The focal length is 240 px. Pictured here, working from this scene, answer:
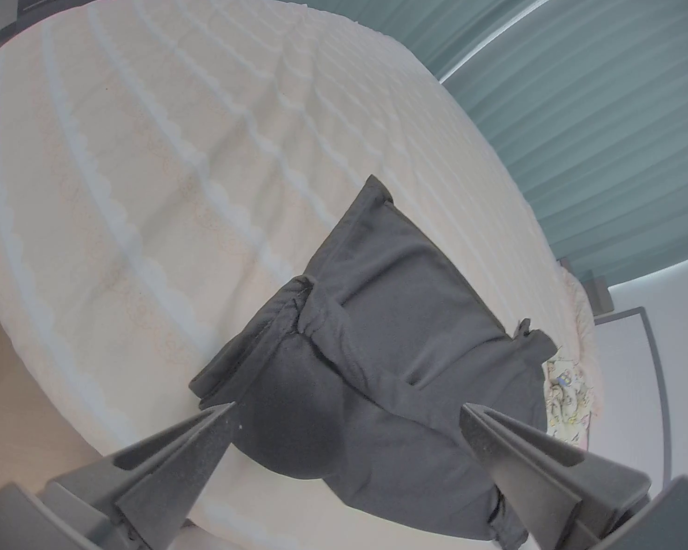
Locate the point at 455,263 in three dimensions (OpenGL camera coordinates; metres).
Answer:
(0.167, 0.018, -0.343)

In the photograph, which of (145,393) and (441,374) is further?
(441,374)

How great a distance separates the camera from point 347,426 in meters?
0.160

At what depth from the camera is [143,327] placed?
4.69 inches

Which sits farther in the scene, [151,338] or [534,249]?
[534,249]

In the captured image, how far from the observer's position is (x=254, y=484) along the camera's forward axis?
0.385ft

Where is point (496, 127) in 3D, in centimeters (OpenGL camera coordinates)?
(87.2, 87.0, -114.3)

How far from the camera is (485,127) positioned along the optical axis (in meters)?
1.174

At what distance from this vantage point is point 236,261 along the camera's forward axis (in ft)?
0.549

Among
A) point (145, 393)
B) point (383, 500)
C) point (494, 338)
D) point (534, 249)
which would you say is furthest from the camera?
point (534, 249)

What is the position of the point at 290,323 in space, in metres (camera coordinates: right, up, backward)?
(-0.037, -0.033, -0.161)

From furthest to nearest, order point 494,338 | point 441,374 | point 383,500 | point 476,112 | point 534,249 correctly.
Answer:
point 476,112, point 534,249, point 494,338, point 441,374, point 383,500

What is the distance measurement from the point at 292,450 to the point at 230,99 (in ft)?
1.074

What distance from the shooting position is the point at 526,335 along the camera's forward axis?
41.0 centimetres

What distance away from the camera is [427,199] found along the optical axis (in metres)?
0.361

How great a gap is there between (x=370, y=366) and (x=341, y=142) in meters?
0.264

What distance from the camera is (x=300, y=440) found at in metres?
0.137

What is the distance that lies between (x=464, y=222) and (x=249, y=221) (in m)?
0.383

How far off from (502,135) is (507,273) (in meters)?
1.200

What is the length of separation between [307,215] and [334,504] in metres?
0.242

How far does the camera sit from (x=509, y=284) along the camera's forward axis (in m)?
0.465

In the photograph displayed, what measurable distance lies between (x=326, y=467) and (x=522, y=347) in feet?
1.418

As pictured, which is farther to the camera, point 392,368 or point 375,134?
point 375,134
